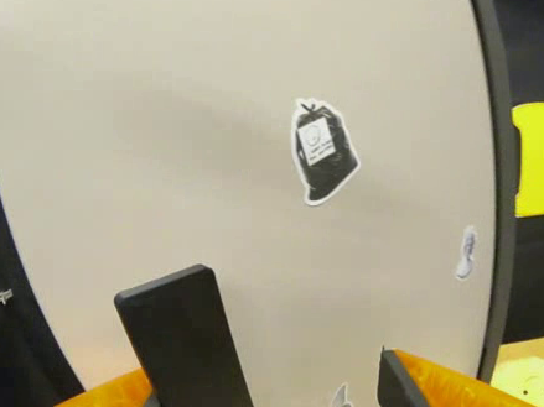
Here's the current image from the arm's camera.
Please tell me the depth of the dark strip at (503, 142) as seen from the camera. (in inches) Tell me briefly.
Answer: From the viewpoint of this photo, the dark strip at (503, 142) is 12.2 in away.
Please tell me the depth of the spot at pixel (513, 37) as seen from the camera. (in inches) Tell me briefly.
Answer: From the viewpoint of this photo, the spot at pixel (513, 37) is 28.8 in away.
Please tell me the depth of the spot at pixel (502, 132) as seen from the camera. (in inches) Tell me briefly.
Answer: From the viewpoint of this photo, the spot at pixel (502, 132) is 12.1 in away.
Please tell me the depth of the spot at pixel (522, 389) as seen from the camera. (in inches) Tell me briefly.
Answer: From the viewpoint of this photo, the spot at pixel (522, 389) is 17.6 in away.
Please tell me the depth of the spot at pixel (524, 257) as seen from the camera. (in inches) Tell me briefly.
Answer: From the viewpoint of this photo, the spot at pixel (524, 257) is 34.7 in away.
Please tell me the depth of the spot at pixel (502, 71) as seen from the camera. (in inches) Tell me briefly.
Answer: From the viewpoint of this photo, the spot at pixel (502, 71) is 11.6 in away.
